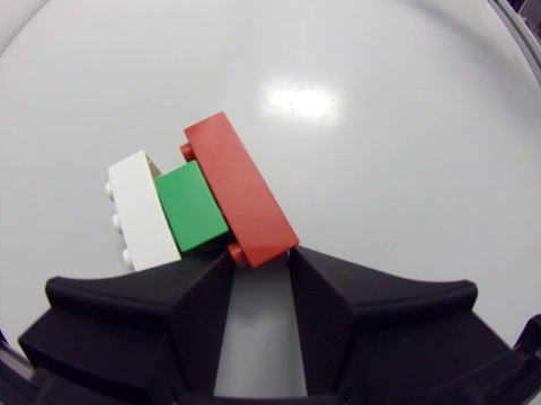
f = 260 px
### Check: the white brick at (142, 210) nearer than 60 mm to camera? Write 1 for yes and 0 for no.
0

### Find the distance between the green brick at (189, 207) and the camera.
96 mm

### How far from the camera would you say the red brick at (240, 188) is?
100 mm

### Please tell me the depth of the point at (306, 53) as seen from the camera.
156 mm

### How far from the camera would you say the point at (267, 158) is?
133 mm

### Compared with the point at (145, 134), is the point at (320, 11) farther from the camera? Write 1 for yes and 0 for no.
1

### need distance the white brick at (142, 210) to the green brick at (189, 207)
20 mm

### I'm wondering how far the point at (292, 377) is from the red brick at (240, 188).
94 mm

